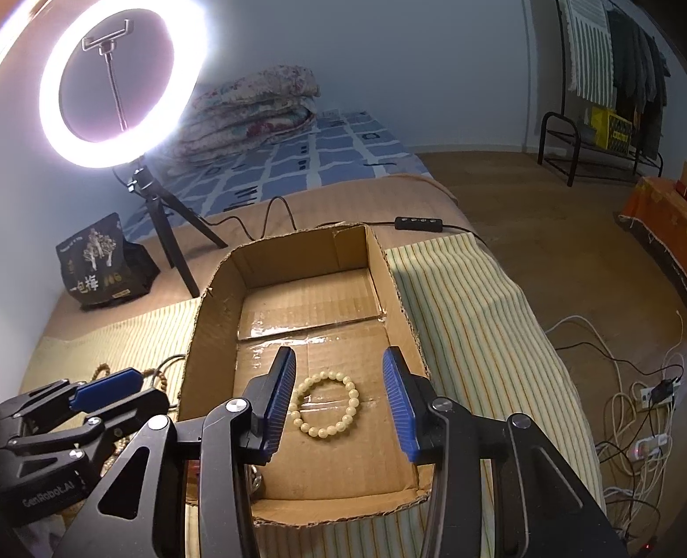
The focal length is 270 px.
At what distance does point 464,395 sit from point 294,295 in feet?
0.676

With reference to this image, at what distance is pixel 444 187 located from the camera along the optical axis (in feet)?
1.559

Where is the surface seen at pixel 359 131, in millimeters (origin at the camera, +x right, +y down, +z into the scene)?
(61, -554, 915)

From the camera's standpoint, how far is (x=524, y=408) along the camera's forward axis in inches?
6.95

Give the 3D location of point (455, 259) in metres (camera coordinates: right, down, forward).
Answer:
(0.136, -0.025, 0.311)

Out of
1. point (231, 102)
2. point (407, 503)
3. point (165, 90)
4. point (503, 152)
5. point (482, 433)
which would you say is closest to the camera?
point (482, 433)

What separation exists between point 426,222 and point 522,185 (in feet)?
3.780

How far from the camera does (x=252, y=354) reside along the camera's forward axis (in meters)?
0.256

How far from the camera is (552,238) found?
79.2cm

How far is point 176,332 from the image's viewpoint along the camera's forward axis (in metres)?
0.297

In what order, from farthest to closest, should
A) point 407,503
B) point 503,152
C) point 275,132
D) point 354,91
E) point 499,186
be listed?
1. point 503,152
2. point 354,91
3. point 499,186
4. point 275,132
5. point 407,503

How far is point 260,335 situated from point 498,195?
3.934ft

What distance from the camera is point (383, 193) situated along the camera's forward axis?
1.543 feet

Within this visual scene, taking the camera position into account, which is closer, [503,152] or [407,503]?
[407,503]

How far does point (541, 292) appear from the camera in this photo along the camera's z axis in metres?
0.633

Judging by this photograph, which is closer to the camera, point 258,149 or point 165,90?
point 165,90

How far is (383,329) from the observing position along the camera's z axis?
256 mm

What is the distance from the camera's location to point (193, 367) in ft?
0.633

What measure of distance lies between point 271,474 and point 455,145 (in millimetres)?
1827

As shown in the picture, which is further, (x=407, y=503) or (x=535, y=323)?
(x=535, y=323)

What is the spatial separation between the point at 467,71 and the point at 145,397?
6.106 feet

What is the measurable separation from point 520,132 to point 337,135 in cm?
140.6

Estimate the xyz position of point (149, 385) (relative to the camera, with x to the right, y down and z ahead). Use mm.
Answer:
(-230, 125, 243)
